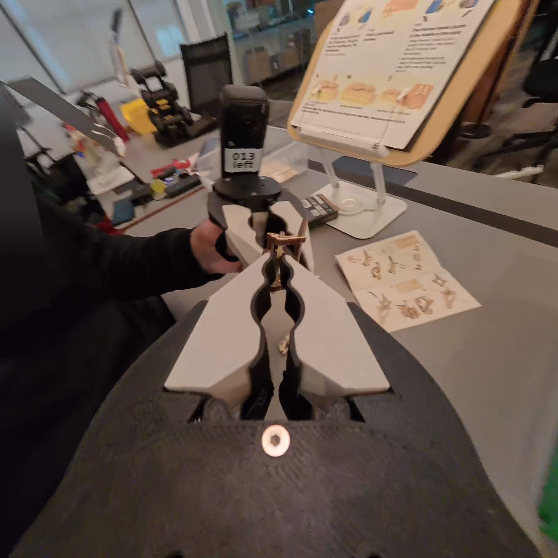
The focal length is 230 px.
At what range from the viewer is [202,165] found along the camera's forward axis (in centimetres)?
73.1

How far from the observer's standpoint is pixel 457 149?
1910 mm

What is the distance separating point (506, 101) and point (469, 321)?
3.330 m

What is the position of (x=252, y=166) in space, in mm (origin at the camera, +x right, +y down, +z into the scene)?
(-29, -127, 263)

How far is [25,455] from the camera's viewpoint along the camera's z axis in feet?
0.584

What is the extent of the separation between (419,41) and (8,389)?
0.646 metres

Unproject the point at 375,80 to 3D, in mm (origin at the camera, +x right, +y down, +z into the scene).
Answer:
(167, -342, 404)

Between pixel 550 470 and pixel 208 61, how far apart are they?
2.132 metres

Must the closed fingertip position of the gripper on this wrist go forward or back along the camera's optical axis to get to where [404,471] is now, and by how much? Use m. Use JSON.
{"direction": "back", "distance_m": 0.107}

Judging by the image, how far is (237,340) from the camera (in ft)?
0.254

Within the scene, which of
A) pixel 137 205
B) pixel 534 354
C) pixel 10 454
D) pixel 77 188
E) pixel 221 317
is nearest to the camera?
pixel 221 317

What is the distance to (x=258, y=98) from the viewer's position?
0.204m

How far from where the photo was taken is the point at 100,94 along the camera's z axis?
12.211 ft

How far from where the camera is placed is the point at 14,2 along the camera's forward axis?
290.0 centimetres

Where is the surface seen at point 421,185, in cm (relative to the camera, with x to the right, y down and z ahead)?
(35.5, -23.3, 58.4)

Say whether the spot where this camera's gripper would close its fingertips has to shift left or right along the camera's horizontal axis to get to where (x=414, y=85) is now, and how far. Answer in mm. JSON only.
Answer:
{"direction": "right", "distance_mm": 208}

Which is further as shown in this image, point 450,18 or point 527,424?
point 450,18

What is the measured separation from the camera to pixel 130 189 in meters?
0.920

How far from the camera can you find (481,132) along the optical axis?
6.252ft

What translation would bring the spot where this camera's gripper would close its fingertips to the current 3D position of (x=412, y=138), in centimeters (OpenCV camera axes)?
(20.4, -20.1, 20.7)

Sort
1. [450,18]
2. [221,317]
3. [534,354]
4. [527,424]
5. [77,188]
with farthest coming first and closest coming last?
1. [77,188]
2. [450,18]
3. [534,354]
4. [527,424]
5. [221,317]

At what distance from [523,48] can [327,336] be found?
18.686ft

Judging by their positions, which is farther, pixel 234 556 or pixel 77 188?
pixel 77 188

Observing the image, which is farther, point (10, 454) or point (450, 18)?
point (450, 18)

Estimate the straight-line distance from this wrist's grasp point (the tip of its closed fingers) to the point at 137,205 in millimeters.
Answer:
862

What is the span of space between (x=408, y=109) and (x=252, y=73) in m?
5.601

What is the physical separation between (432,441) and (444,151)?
238.4cm
